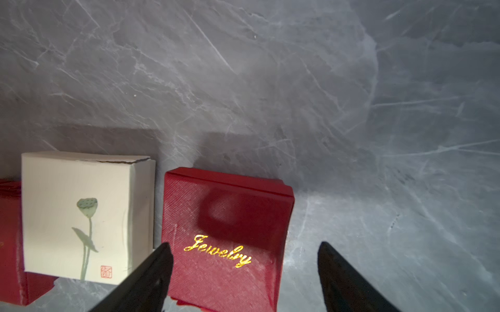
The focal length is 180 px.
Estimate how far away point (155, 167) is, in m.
0.16
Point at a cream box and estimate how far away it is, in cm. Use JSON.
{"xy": [76, 211], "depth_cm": 12.9}
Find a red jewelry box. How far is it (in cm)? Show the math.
Location: (227, 238)
Edge pixels: (162, 234), (283, 251)
Size in pixels = √((283 − 162)² + (251 − 234)²) = 122 px
Actual size ≈ 8.2 cm
Depth = focal length × actual size / size in pixels = 180 × 8.2 / 122 = 12.1 cm
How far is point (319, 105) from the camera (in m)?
0.14
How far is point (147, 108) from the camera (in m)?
0.16
